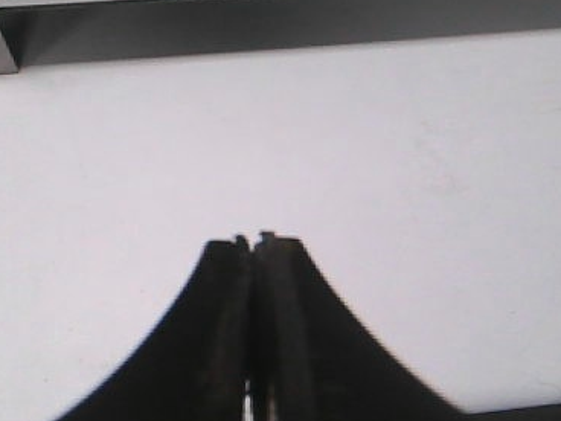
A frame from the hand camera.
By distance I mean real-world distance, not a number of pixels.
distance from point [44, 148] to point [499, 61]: 217 mm
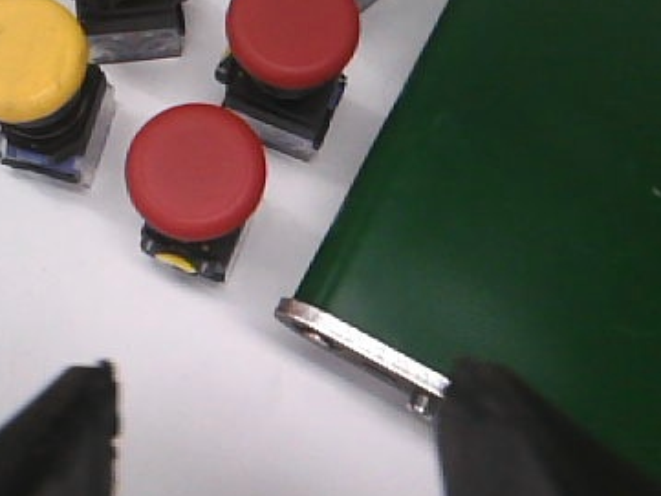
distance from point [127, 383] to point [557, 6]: 181 mm
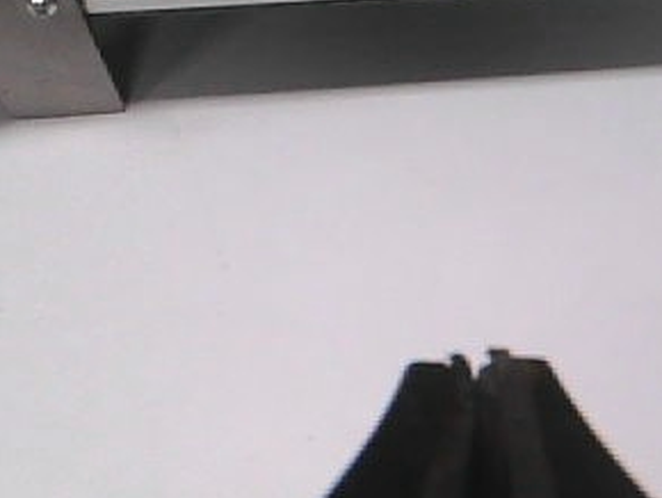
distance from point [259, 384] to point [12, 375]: 67 mm
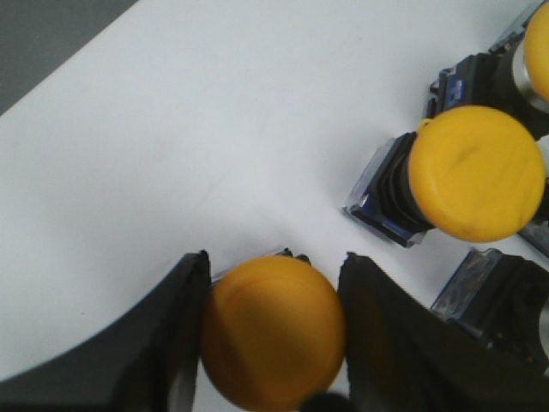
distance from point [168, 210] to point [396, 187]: 94 mm
